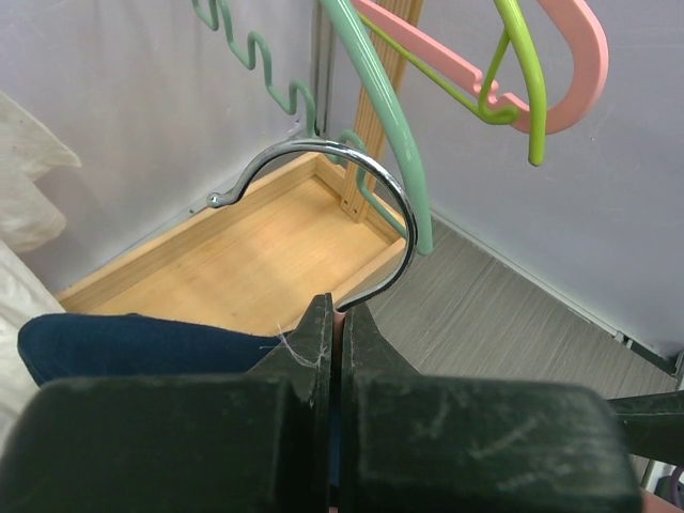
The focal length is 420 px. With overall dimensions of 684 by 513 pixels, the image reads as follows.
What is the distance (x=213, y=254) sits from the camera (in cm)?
62.2

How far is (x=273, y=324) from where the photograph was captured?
570mm

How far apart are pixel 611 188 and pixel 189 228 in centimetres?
57.7

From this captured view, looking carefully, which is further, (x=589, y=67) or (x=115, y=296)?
(x=115, y=296)

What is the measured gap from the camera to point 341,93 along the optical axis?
75.9 cm

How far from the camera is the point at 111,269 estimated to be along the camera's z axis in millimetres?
547

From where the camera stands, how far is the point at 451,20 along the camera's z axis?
54.6cm

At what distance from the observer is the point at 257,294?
592 millimetres

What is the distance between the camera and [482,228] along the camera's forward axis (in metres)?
0.717

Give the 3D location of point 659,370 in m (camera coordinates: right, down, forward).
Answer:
(0.451, 0.159, 0.587)

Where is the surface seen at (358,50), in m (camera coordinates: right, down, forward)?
(0.006, -0.079, 0.159)

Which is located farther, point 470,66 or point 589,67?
point 470,66

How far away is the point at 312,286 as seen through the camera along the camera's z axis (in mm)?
607

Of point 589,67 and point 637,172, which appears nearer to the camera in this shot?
point 589,67

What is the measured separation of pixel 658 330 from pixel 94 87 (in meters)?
0.828

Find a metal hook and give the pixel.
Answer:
[310,143]

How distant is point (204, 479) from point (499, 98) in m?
0.298

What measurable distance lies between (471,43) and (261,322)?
46.6 cm
